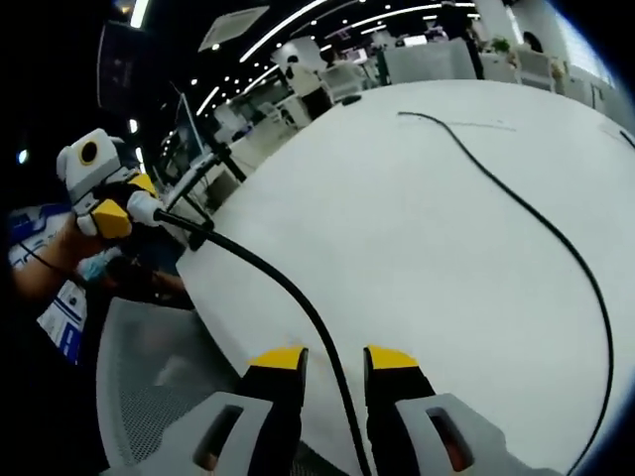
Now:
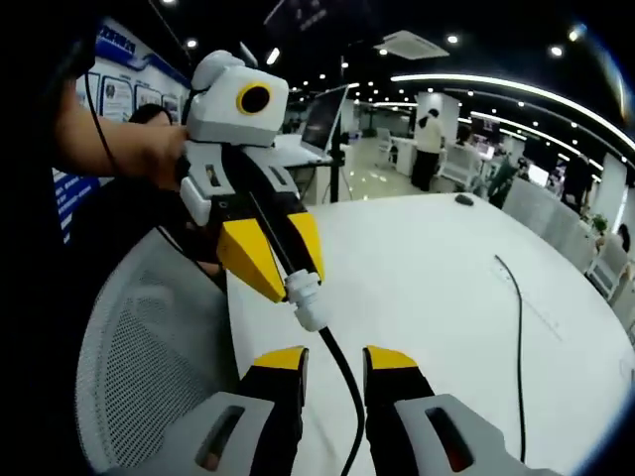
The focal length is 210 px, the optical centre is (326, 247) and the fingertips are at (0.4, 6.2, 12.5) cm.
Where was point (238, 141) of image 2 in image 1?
[98, 180]
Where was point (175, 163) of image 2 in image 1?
[74, 224]
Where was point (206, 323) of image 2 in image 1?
[191, 342]
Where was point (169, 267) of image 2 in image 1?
[138, 318]
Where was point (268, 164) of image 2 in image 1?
[121, 175]
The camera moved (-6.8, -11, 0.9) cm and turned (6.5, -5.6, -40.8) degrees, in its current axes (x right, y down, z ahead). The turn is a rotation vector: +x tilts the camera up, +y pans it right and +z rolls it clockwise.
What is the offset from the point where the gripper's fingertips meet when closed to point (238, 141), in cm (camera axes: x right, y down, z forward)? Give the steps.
Same point in image 1: (98, 180)
Lens distortion: too large to triangulate
Depth ≈ 14.3 cm
Right of the camera ≈ -7.1 cm
Down from the camera ≈ -8.5 cm
Offset = (right, down, depth) - fingertips = (-7.1, -8.5, 14.3) - (0.4, 6.2, 12.5) = (-7.5, -14.7, 1.8) cm
If I closed now, would that point be between the fingertips? no
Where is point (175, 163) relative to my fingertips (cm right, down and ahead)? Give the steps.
Same point in image 1: (74, 224)
Lens distortion: too large to triangulate
Depth ≈ 13.5 cm
Right of the camera ≈ -13.0 cm
Down from the camera ≈ -7.2 cm
Offset = (right, down, depth) - fingertips = (-13.0, -7.2, 13.5) - (0.4, 6.2, 12.5) = (-13.4, -13.4, 1.0) cm
If I closed now, would that point be between the fingertips? no
